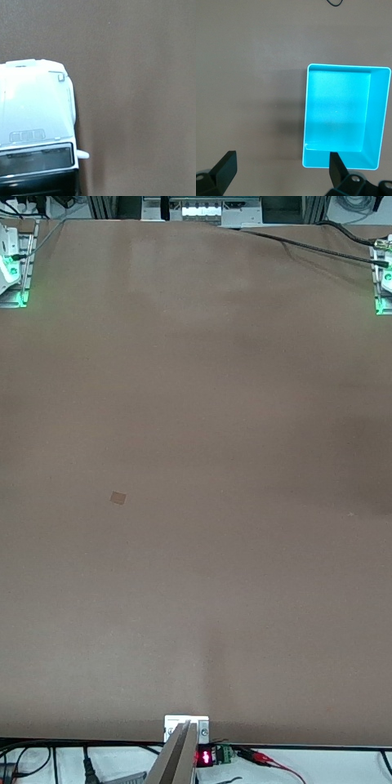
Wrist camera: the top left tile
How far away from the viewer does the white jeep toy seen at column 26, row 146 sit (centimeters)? 12.7 cm
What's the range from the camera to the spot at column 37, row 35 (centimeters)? 16.1 cm
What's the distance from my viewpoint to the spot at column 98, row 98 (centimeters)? 17.1 cm
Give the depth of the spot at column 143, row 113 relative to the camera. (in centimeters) 17.7 cm
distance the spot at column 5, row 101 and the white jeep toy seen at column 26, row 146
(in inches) 0.9 in
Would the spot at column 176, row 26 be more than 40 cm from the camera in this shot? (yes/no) no
